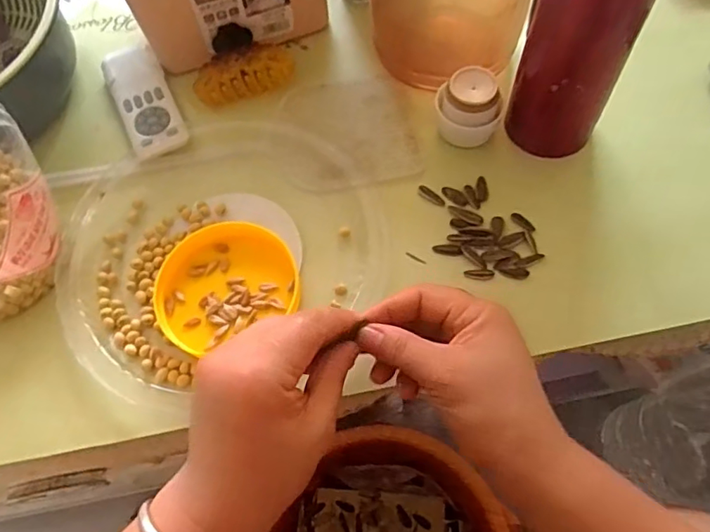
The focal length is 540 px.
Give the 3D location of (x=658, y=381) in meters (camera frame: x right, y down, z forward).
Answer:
(0.360, 0.137, 0.639)

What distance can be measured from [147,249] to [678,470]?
0.729 meters

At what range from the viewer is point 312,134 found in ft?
1.468

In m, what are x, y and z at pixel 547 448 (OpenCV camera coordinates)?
(0.093, 0.088, 0.260)

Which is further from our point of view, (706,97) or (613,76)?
(706,97)

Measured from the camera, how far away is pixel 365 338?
0.310 m

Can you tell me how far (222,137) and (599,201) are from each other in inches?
11.98

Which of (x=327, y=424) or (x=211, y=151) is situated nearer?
(x=327, y=424)

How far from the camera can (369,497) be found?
1.926 ft

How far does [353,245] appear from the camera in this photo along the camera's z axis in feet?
1.302

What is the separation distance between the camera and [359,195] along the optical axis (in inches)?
16.30

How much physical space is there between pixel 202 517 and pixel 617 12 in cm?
35.8

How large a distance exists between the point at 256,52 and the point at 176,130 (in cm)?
9.4

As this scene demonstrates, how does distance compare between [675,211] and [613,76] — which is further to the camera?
[675,211]

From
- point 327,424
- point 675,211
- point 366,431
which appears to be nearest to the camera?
point 327,424

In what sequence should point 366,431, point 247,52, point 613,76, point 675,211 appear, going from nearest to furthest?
point 613,76 → point 675,211 → point 247,52 → point 366,431

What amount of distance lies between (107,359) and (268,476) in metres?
0.168

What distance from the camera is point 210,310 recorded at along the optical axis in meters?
0.373

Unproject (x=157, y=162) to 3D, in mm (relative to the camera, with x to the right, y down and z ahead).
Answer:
(-159, -83, 433)

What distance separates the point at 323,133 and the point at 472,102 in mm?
123

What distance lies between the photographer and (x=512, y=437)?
260mm

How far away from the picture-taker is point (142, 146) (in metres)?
0.439

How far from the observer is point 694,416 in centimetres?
70.4
